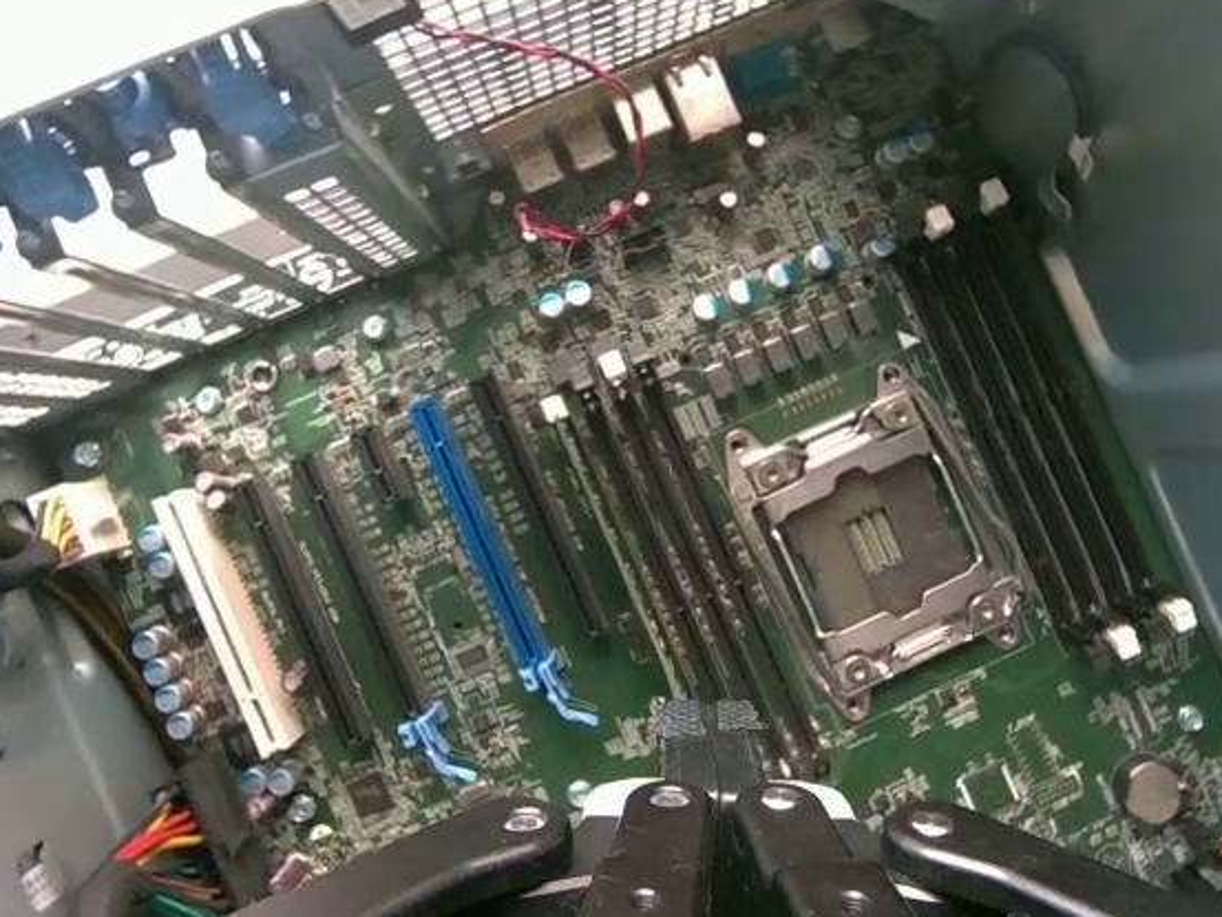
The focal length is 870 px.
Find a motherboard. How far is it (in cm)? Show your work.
Pixel: (770, 445)
Edges: (231, 763), (1099, 404)
Apparent size = √((1099 − 231)² + (763 − 404)²) = 939 px
Real size ≈ 30.8 cm
Depth = focal length × real size ÷ apparent size = 870 × 30.8 ÷ 939 = 28.5 cm
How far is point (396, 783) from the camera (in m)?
0.279
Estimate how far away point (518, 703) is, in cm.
28.2
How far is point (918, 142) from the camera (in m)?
0.288
